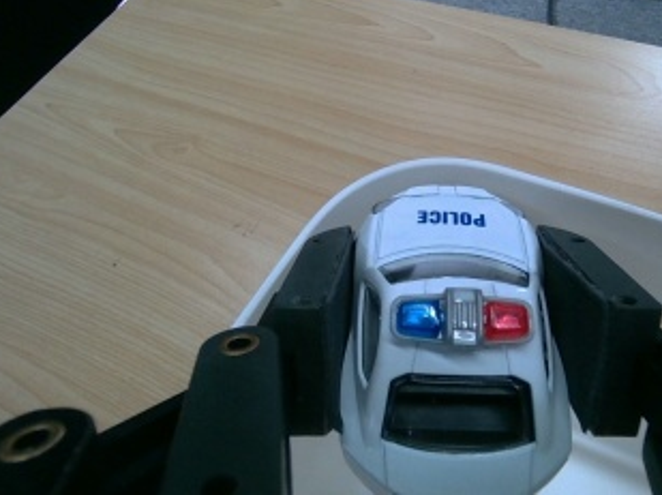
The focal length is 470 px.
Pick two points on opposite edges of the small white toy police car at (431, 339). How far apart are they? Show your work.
True size ≈ 3.6 cm
Endpoints: (350, 339), (551, 339)
Size in pixels = 551 - 350 = 201 px
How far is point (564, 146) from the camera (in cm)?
29.9
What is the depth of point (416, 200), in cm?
9.7
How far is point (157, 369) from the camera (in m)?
0.25
